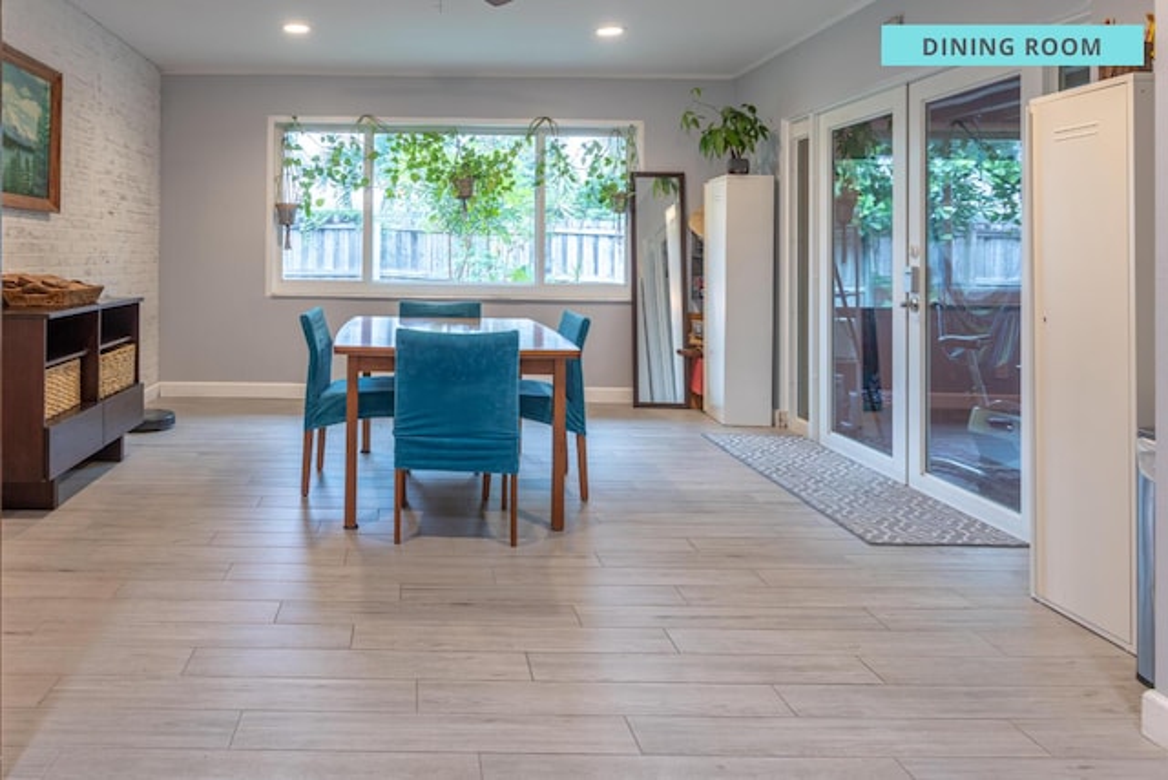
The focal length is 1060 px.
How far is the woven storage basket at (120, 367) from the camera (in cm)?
527.7
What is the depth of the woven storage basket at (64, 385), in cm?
453.1
